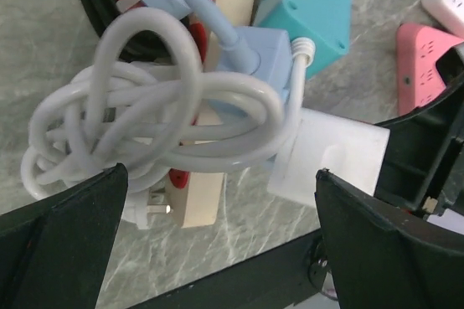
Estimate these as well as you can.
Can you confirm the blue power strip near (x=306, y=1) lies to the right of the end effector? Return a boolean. True
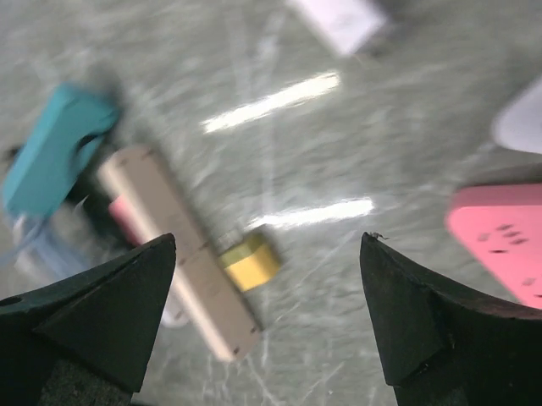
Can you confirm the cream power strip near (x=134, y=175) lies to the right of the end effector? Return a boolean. False
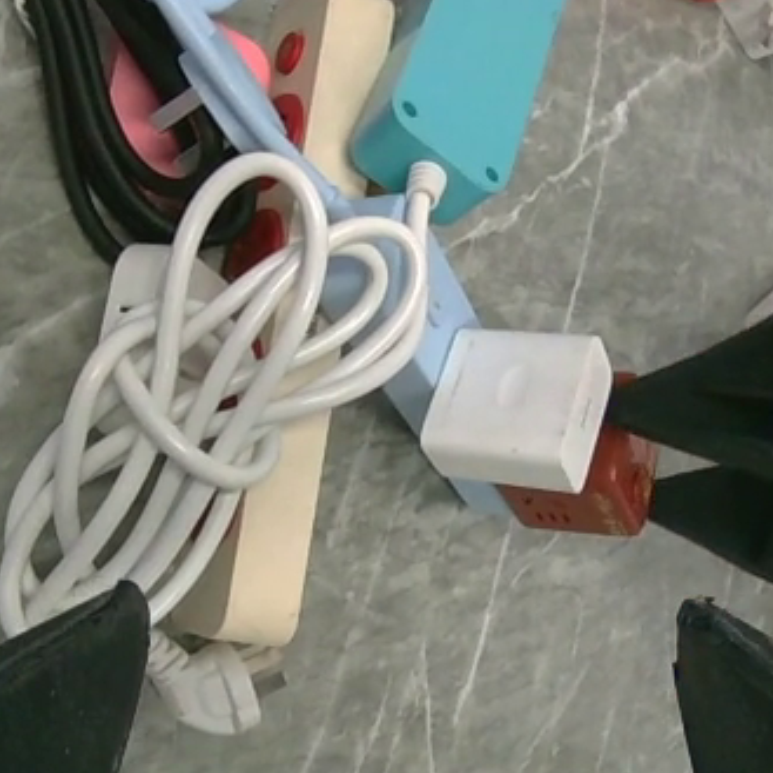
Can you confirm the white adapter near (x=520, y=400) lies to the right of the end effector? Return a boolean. True
